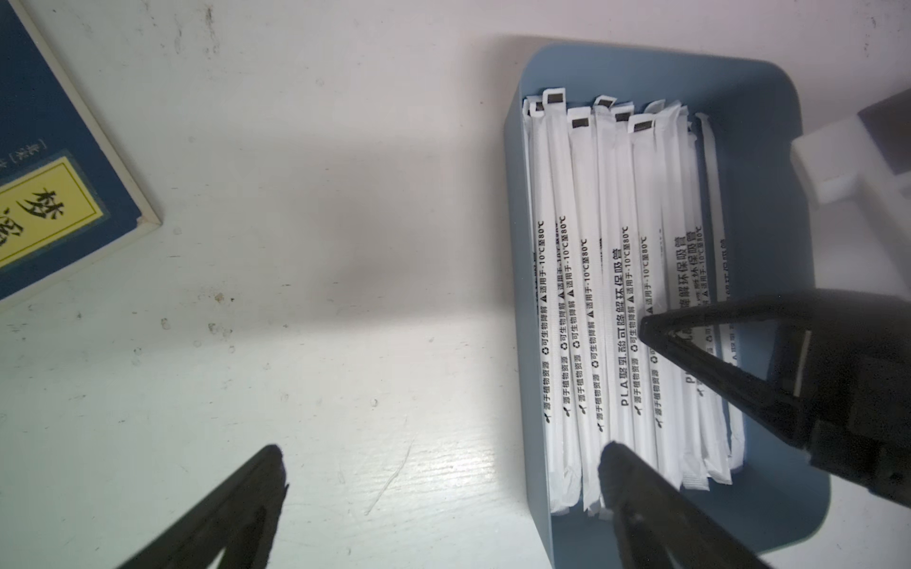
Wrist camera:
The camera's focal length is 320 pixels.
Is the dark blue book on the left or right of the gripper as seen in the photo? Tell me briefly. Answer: I'd say left.
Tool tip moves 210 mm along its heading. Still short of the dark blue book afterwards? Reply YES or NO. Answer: NO.
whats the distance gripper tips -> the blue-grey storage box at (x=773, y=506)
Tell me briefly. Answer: Around 251 mm, I'd say.
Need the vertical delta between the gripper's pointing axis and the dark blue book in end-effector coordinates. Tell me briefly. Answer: Offset is 50 mm up.
